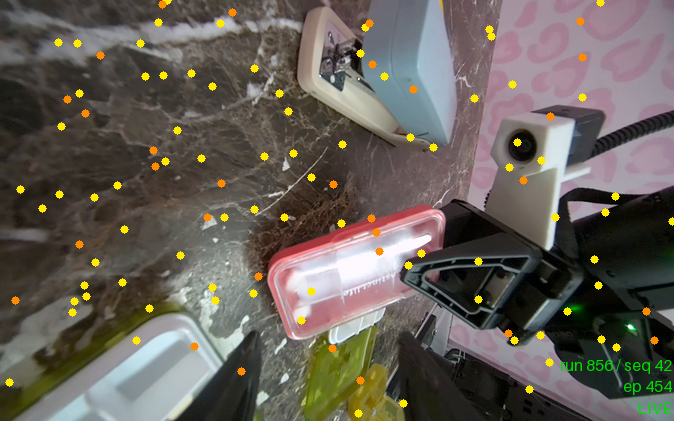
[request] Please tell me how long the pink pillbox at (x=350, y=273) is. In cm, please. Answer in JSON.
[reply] {"estimate_cm": 11.3}
